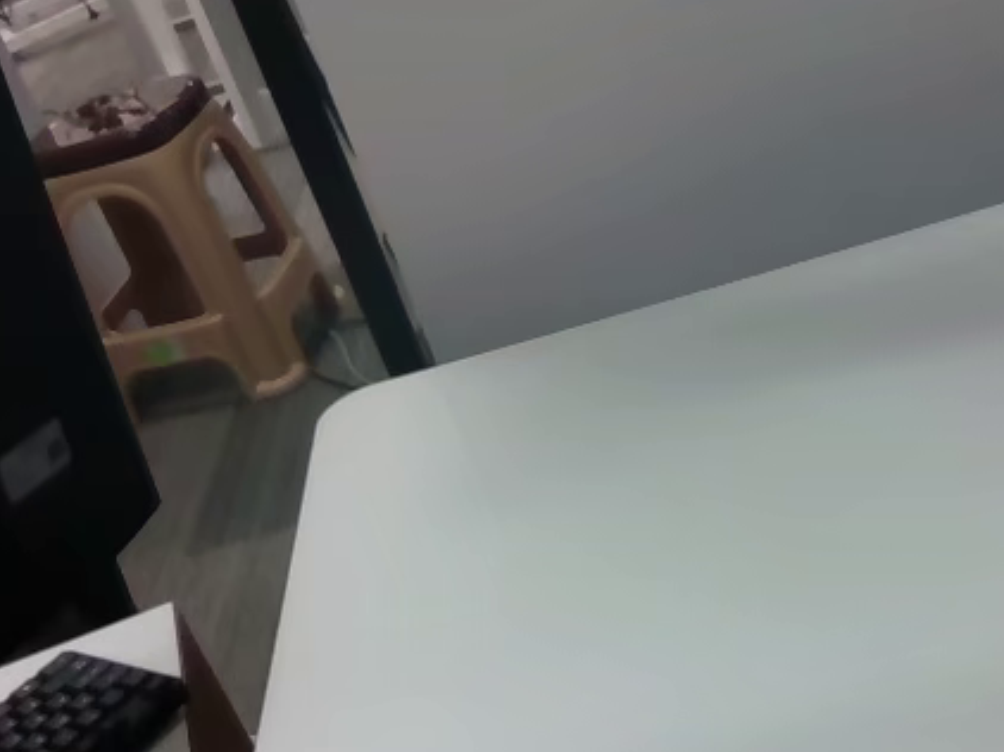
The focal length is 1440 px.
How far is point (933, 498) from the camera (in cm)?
54.6
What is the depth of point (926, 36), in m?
0.773
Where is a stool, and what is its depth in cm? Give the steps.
Position in the image: (170, 165)
Edges: (144, 124), (248, 393)
Apparent size = √((248 − 144)² + (393 − 124)²) = 288 px
Actual size ≈ 43.5 cm
Distance from the camera = focal length × actual size ÷ apparent size = 1440 × 43.5 ÷ 288 = 217.5 cm
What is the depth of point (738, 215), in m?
0.816
